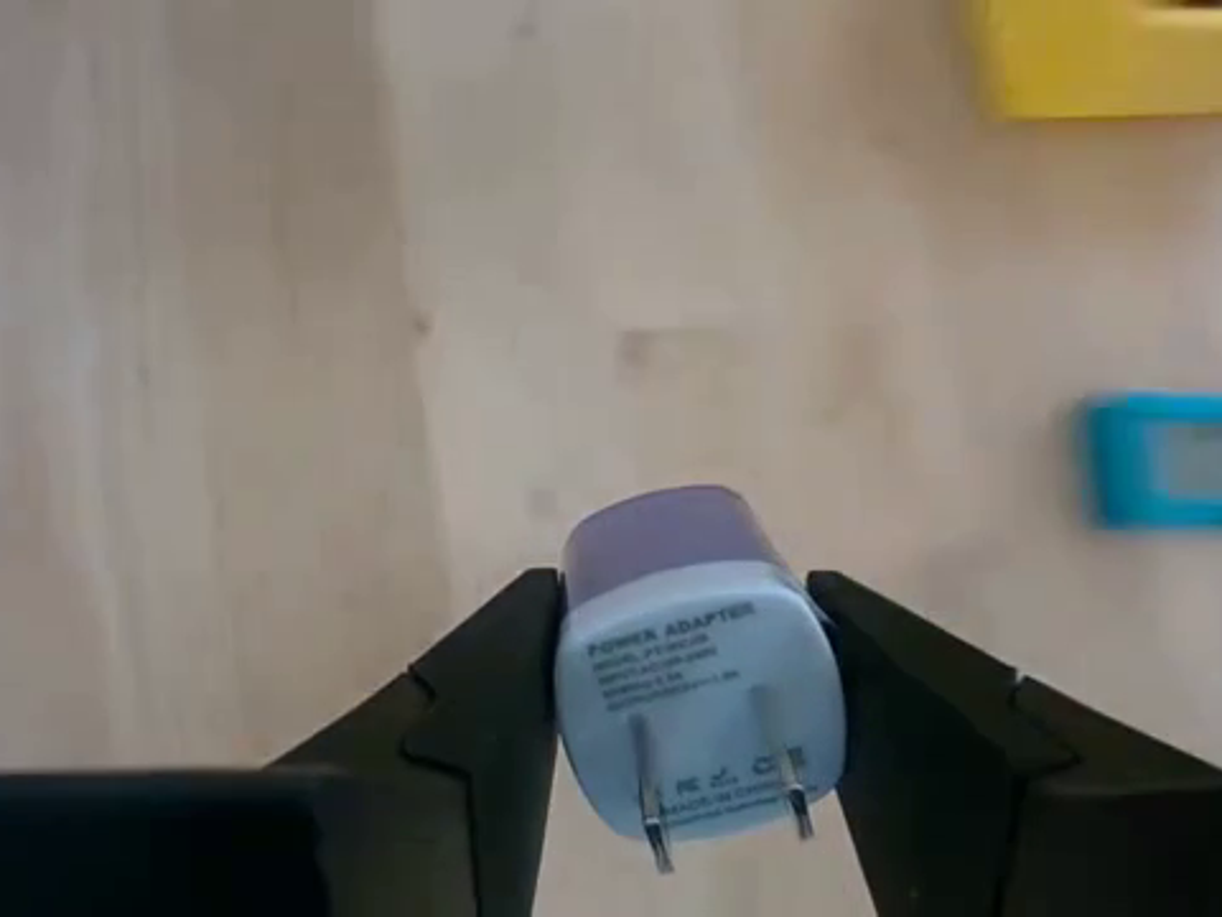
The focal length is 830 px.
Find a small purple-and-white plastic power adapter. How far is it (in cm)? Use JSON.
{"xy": [693, 655], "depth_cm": 8.4}
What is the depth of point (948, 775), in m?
0.069
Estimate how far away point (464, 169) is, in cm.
19.7
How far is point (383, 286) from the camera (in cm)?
18.8
